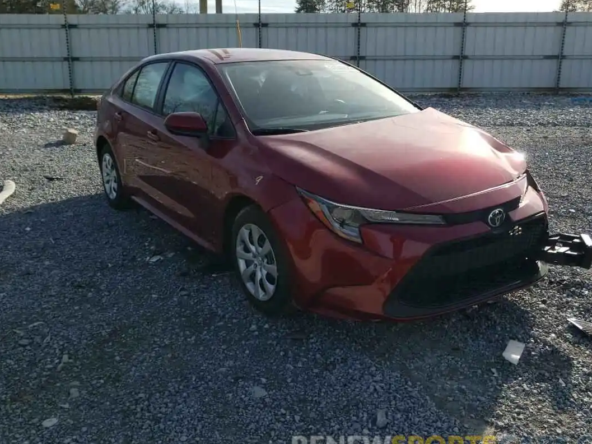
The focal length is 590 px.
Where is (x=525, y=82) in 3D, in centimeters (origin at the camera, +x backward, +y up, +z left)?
(-1681, 403, -665)

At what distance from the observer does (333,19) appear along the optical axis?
1619cm

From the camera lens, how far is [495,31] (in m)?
16.4

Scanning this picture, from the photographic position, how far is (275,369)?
3203mm

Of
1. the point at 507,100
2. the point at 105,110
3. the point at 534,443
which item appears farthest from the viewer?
the point at 507,100

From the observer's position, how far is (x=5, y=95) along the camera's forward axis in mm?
16690

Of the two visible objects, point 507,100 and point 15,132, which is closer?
point 15,132

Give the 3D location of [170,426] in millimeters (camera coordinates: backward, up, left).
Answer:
(-2770, -954, 587)

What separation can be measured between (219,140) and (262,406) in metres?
1.82

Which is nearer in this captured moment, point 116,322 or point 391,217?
point 391,217

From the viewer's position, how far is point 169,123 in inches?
159

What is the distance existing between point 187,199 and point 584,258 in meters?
2.69

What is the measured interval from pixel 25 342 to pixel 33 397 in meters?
0.62

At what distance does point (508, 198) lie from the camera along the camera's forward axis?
3271 millimetres

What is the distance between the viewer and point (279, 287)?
341 centimetres

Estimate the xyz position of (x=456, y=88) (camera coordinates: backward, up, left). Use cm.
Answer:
(-1670, 384, -460)

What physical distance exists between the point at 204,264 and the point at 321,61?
1987mm

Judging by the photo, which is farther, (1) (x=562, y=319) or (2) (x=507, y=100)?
(2) (x=507, y=100)

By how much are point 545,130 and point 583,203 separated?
5310 mm

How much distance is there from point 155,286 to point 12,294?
100cm

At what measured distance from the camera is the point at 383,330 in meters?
3.53

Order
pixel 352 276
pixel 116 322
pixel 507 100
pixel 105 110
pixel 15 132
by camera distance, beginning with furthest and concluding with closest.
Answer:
pixel 507 100, pixel 15 132, pixel 105 110, pixel 116 322, pixel 352 276

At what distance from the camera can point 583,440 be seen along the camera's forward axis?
8.52 ft
